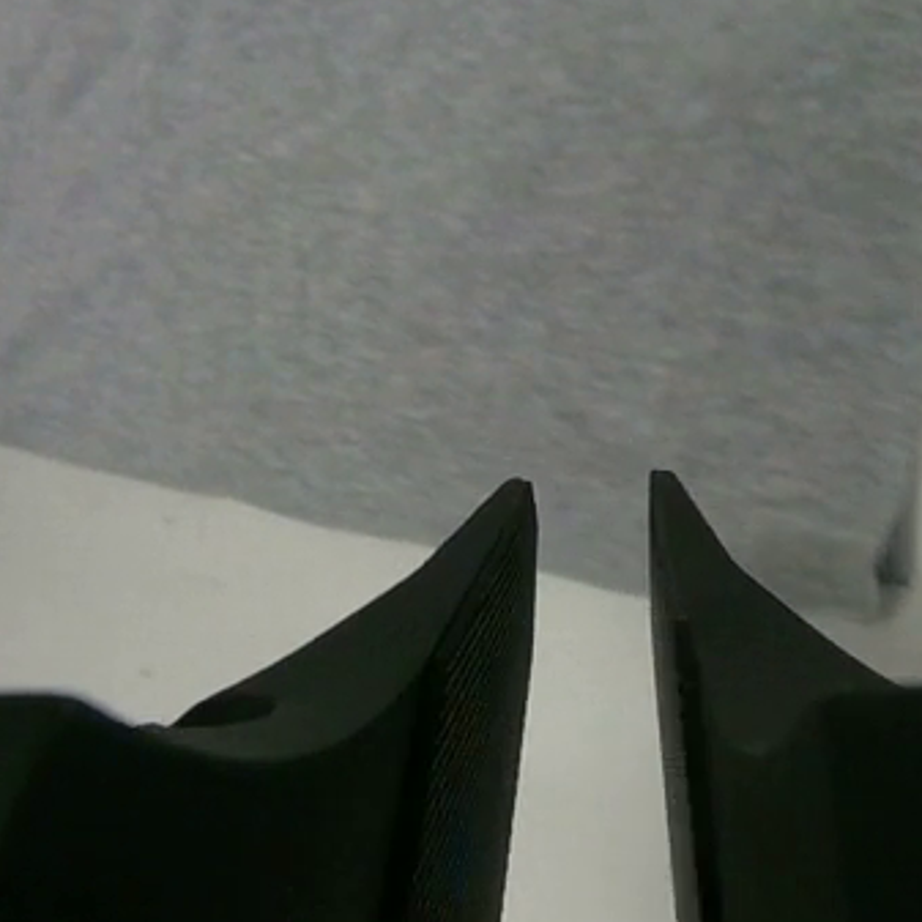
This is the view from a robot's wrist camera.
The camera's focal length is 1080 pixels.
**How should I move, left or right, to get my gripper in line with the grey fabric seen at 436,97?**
left

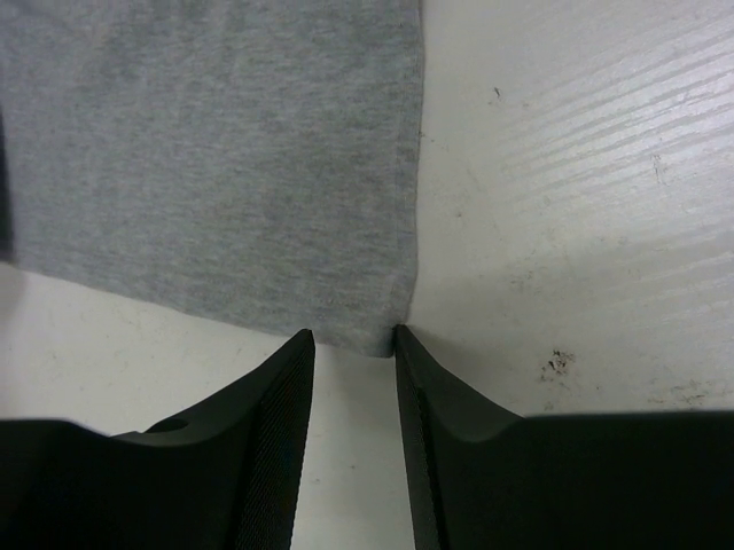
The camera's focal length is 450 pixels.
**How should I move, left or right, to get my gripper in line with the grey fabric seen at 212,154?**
left

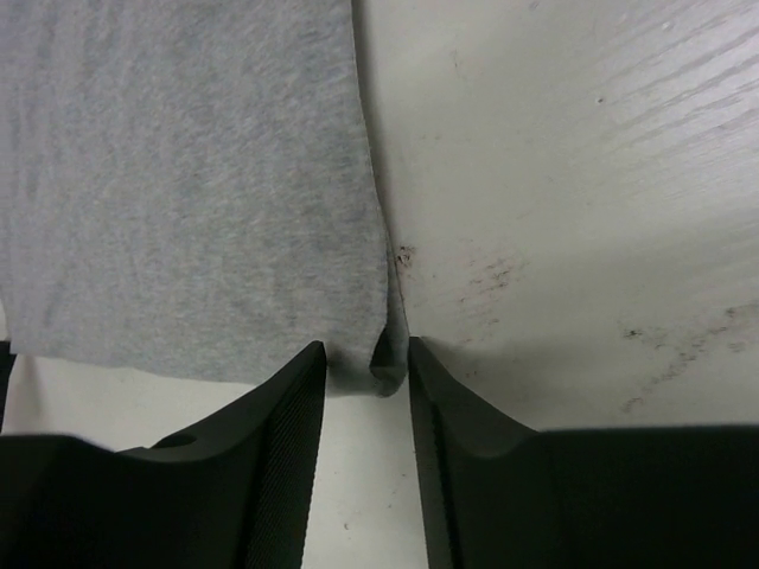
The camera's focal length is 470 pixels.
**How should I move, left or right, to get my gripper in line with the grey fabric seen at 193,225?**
left

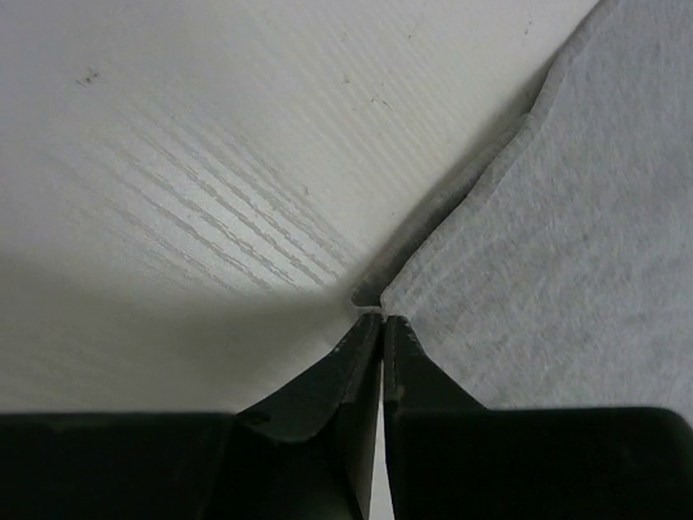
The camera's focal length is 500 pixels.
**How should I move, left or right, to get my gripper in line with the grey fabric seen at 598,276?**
right

